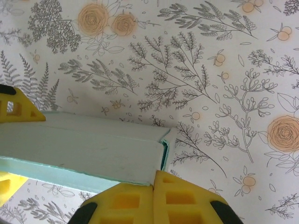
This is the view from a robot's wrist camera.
The in-plane displacement between the gripper axis and the box seen at (84, 149) amounts to 37 mm left and 11 mm up.
The forward distance from the fingertips along the gripper's pointing direction to the box seen at (84, 149) is 12 mm.
